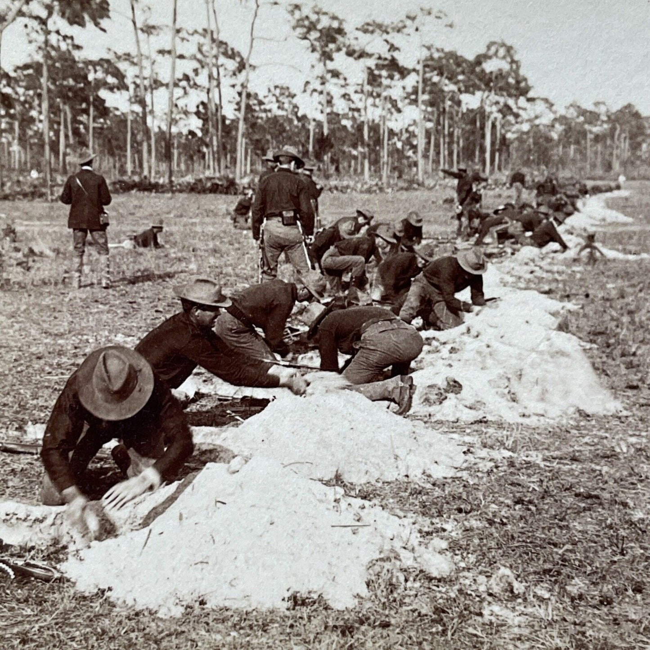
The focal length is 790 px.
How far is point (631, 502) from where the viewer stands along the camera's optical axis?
160 inches

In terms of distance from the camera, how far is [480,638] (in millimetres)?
2852

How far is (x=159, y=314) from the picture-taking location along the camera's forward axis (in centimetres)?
846

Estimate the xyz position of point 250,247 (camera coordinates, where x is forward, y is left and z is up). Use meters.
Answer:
(13.79, 1.30, 1.35)

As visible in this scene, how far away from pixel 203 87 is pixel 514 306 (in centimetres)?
4043

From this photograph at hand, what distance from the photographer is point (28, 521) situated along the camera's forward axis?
3582 millimetres

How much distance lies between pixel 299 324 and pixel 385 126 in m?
45.0

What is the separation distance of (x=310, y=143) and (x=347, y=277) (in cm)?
4168

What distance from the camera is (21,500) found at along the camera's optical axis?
12.8 ft

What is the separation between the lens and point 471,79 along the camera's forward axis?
55.1 metres

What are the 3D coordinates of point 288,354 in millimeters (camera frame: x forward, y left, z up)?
(6469, 302, -243)

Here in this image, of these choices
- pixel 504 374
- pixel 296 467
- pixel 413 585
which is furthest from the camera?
pixel 504 374

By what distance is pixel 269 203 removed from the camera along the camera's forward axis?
8.22m

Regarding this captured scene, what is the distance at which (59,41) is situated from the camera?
31016 mm

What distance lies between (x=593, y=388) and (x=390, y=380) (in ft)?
5.38

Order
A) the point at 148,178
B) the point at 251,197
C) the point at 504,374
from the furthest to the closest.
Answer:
the point at 148,178
the point at 251,197
the point at 504,374

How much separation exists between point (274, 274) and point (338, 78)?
1595 inches

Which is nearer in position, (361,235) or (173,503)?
(173,503)

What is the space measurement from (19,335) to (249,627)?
5.35 m

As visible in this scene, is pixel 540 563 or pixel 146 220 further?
pixel 146 220

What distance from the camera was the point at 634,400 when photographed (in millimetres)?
5926

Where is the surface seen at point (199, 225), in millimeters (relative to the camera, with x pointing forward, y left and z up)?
(17984, 2865, 2272)

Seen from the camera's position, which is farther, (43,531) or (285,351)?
(285,351)
